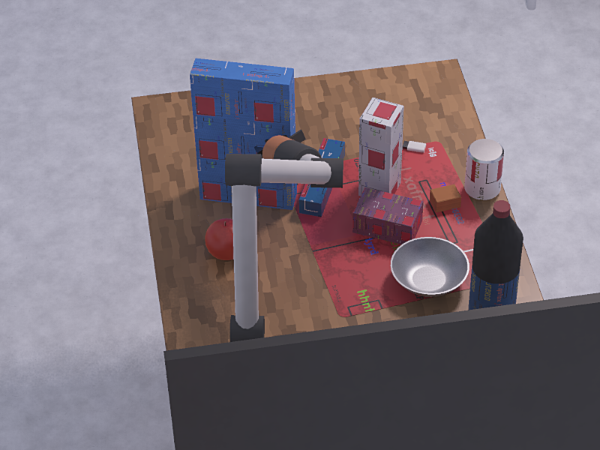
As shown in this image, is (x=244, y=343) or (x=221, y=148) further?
(x=221, y=148)

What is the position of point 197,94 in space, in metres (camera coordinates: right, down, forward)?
(-0.197, -0.251, 3.179)

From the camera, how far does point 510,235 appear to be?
9.641 feet

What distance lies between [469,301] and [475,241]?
17.3cm

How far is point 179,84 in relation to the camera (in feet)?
15.712

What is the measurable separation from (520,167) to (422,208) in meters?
1.277

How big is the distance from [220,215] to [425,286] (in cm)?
45.5

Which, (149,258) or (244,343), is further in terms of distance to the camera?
(149,258)

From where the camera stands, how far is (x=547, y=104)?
470.0cm

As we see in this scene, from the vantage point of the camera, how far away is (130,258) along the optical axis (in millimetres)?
4304

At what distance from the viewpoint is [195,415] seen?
2.671 metres

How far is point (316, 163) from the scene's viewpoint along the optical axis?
115.51 inches

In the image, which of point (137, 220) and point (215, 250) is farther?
point (137, 220)

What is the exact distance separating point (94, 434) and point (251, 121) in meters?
1.063

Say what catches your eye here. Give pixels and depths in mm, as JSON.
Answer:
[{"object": "bottle", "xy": [496, 260], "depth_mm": 2957}, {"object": "bowl", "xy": [430, 266], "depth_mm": 3238}]

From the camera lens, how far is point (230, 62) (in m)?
3.169

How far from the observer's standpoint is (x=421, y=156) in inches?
136.43

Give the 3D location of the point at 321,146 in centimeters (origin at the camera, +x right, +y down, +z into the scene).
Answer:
(4.5, -16.3, 343.3)
